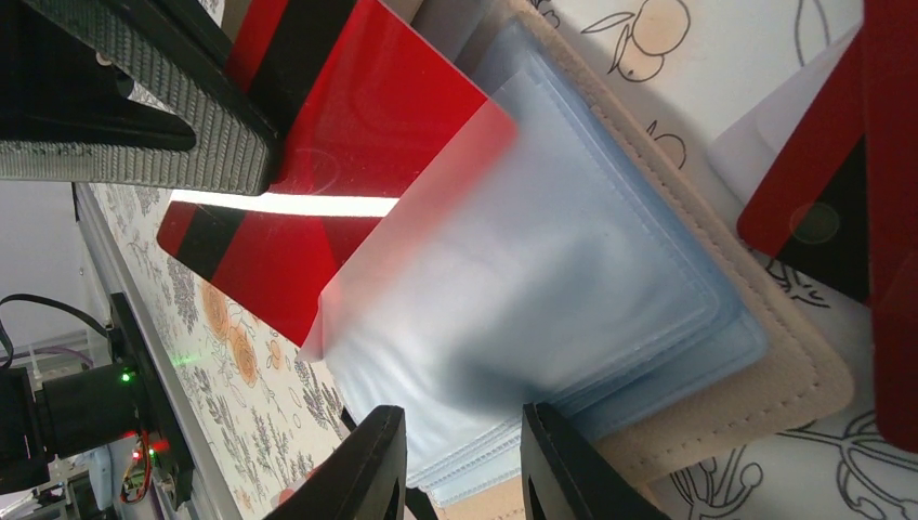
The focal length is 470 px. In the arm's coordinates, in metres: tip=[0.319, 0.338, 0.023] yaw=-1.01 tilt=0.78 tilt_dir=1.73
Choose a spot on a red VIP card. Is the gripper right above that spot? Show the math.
Red VIP card: pixel (374, 107)
Where the gripper would land: (493, 416)
Error right in the image ≈ -0.016 m
Error up in the image ≈ 0.064 m
Image right, in the arm's axes = (cos(yaw), sin(yaw)) = (cos(-1.01), sin(-1.01)) = (0.532, -0.847)
Image up, in the arm's axes = (-sin(yaw), cos(yaw)) = (0.847, 0.532)
Move = error right * image right + error up * image up = -0.016 * (0.532, -0.847) + 0.064 * (0.847, 0.532) = (0.046, 0.048) m
New position = tip + move = (0.319, 0.338) + (0.046, 0.048) = (0.365, 0.386) m
Length of the move = sqrt(0.046^2 + 0.048^2) = 0.066 m
Lined up (within 0.02 m)? 0.066 >= 0.02, so no
